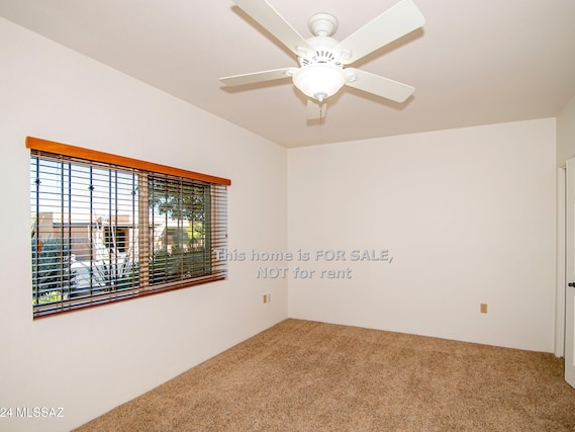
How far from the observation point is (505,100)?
2.84 meters

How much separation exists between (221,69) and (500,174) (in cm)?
321

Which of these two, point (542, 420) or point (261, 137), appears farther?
point (261, 137)

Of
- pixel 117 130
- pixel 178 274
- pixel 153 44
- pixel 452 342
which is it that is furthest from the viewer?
pixel 452 342

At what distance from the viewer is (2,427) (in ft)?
5.99

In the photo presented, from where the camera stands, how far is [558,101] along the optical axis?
112 inches

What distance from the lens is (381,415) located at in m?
2.27

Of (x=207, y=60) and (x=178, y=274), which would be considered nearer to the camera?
(x=207, y=60)

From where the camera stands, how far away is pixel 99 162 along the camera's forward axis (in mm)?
2303

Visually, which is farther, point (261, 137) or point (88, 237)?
point (261, 137)

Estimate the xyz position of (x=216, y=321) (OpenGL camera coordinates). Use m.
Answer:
(-0.75, -1.12, -3.38)

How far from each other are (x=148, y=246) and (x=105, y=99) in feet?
3.85

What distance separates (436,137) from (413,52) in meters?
2.03

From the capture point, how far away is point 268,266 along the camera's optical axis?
14.0ft

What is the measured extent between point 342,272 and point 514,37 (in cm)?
320

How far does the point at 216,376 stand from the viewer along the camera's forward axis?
9.47ft

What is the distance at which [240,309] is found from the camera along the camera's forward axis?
3.73 meters

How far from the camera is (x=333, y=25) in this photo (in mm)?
1745

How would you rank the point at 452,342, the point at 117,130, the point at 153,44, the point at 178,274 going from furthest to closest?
the point at 452,342 → the point at 178,274 → the point at 117,130 → the point at 153,44

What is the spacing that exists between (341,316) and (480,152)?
2.74 m

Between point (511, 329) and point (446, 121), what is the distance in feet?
8.01

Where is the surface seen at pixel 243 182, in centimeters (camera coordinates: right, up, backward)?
(-53, 40, -383)

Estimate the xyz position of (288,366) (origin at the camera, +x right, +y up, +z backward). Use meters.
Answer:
(0.01, -1.47, -3.07)
